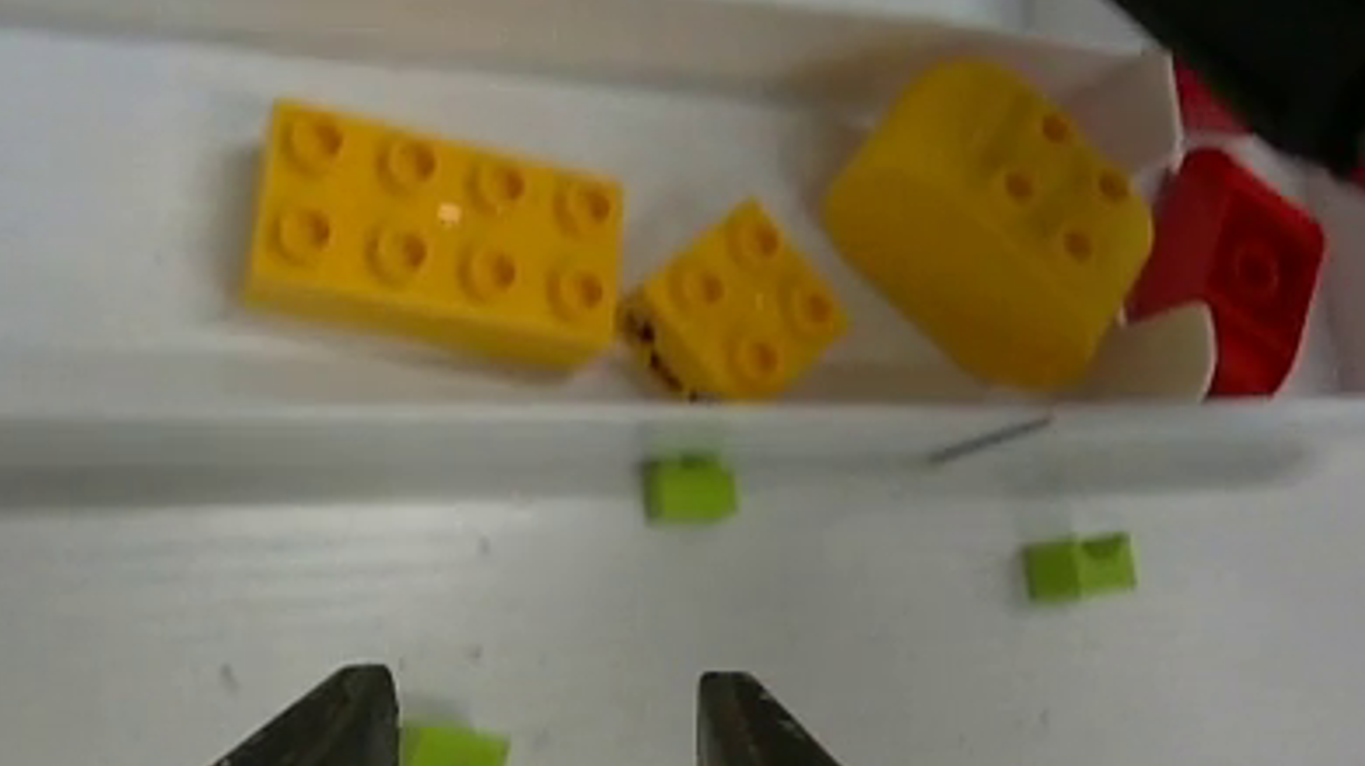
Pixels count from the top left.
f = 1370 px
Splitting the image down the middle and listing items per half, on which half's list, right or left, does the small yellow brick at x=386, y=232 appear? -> left
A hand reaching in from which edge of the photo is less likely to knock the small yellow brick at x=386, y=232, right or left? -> right
